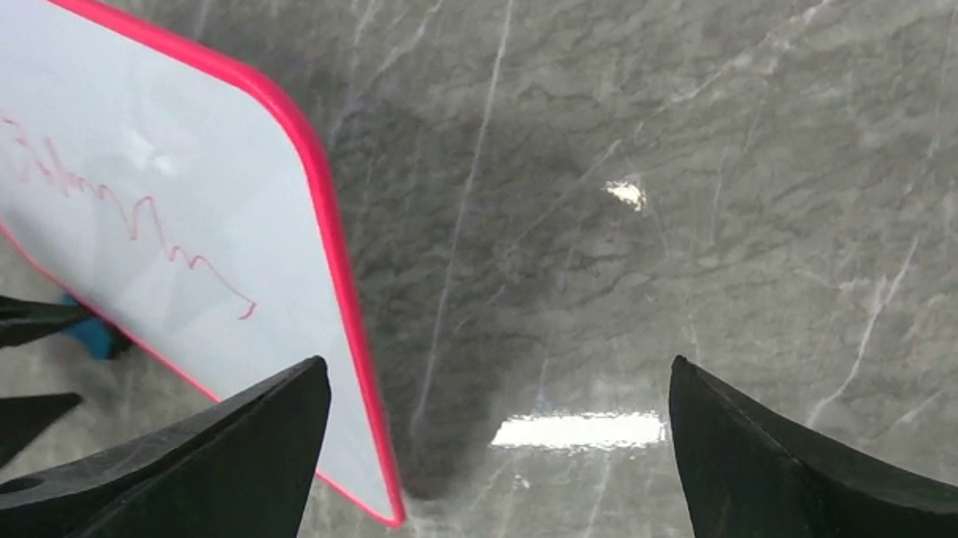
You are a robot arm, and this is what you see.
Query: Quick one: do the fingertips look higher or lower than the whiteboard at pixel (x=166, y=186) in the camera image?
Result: Lower.
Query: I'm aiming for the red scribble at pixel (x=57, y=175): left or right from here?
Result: left
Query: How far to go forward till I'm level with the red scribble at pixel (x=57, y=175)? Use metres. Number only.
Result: 0.171
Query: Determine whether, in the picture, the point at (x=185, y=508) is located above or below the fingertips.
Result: Below.
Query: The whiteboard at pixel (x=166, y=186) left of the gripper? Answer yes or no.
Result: Yes.
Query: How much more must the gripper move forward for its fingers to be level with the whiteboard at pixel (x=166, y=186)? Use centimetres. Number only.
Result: 10.9
